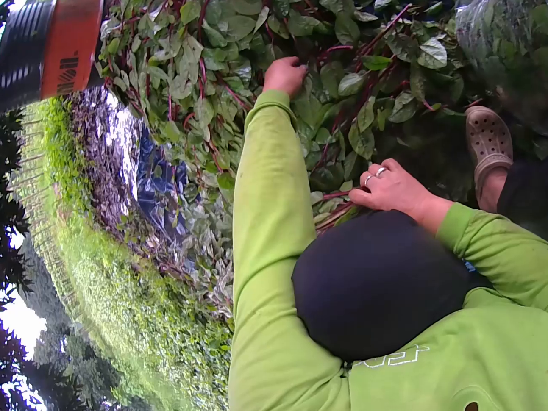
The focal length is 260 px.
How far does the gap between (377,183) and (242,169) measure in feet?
0.701

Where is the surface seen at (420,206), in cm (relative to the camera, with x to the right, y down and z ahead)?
(21.5, 0.0, 34.0)

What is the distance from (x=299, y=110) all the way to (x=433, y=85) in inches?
11.68

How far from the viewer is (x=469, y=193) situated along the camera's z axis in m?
0.473

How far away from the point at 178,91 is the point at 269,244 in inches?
15.96

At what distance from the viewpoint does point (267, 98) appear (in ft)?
1.252

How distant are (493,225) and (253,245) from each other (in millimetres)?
301

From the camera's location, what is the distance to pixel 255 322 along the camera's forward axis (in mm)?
222

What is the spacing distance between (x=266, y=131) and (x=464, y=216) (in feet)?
0.967

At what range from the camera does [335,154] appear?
1.754ft

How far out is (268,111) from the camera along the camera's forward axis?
14.19 inches

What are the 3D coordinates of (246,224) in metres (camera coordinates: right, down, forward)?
(-0.032, 0.021, 0.298)

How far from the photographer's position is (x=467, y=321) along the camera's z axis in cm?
17.2

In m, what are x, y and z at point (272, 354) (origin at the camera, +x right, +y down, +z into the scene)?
(-0.007, 0.126, 0.196)

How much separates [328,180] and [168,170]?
2.902 feet

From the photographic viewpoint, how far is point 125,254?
11.355 ft

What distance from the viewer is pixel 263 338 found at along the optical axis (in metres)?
0.208

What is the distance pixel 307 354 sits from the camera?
0.648ft
